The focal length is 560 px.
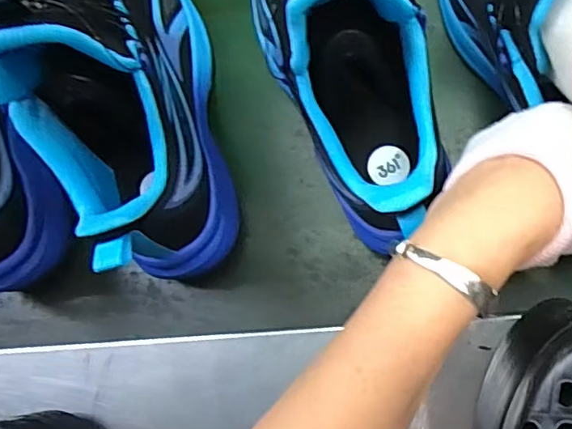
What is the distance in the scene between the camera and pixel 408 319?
216mm

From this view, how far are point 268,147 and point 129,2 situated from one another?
0.404 ft

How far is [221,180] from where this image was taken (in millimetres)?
412

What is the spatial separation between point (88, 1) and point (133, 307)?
0.202 m

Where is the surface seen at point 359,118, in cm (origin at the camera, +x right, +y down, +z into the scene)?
(5.0, -6.0, 36.7)

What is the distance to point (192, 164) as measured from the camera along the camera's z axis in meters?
0.375

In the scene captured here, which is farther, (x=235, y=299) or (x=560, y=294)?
(x=235, y=299)

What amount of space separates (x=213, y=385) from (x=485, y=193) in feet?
0.772

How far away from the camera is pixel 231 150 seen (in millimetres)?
435

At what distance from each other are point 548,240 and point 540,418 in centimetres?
7.6

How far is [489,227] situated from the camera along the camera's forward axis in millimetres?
220

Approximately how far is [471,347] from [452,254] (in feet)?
0.477

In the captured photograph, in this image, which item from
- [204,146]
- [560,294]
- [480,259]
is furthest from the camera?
[204,146]

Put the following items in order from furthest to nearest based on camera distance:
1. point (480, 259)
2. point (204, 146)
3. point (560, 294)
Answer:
1. point (204, 146)
2. point (560, 294)
3. point (480, 259)

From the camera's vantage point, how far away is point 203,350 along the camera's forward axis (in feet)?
1.266

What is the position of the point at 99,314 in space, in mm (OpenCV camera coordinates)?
(-136, 79, 449)

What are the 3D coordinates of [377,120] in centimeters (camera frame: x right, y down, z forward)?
(6.2, -6.0, 37.1)

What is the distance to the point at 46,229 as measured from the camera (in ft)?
1.403

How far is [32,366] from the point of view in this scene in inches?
16.80

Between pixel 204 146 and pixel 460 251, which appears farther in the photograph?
pixel 204 146

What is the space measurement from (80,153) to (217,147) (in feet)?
0.289

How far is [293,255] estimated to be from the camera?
16.15 inches
